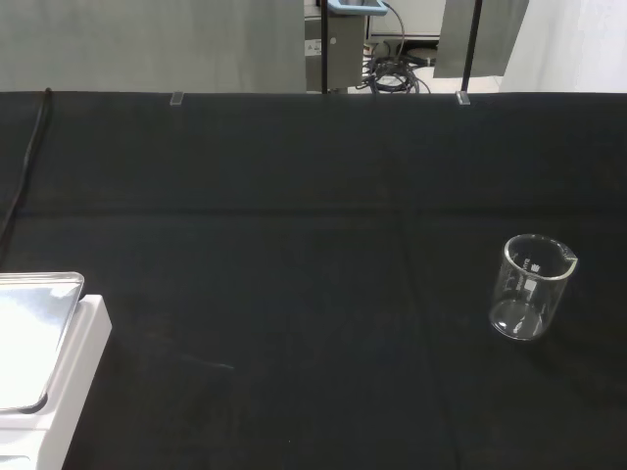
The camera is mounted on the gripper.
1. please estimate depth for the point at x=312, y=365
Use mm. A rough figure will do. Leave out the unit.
622
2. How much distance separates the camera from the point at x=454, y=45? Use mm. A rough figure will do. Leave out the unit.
2330
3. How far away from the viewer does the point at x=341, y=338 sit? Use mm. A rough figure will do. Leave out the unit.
649
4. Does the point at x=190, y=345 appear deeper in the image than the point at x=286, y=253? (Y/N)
N
